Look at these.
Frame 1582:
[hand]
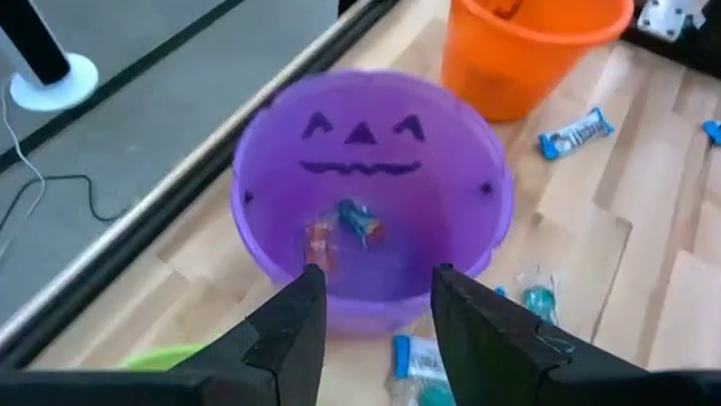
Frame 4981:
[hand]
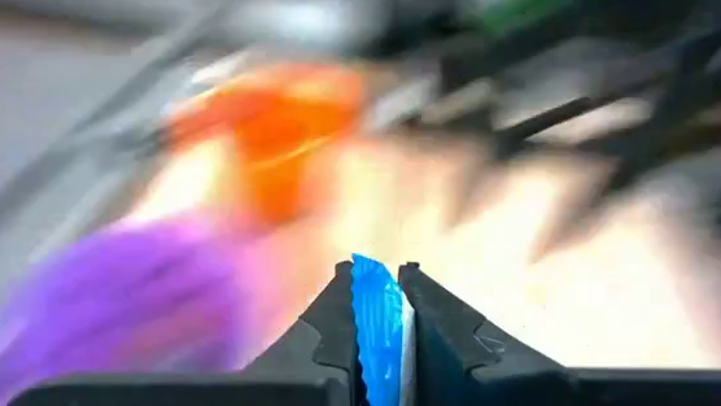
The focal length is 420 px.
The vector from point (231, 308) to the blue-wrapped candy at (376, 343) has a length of 28 cm.
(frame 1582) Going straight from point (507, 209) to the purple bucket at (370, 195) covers 16 cm.
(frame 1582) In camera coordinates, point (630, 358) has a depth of 35 cm.
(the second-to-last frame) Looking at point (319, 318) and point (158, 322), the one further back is point (158, 322).
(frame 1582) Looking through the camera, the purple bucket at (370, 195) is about 39 cm away.
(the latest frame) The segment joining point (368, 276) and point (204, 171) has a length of 55 cm.
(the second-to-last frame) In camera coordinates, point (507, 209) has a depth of 26 cm.
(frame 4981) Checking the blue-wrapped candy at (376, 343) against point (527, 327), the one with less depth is the blue-wrapped candy at (376, 343).
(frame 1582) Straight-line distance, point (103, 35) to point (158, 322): 180 cm.
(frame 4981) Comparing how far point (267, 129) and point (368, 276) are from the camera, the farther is point (267, 129).
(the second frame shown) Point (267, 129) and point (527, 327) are 40 cm apart.
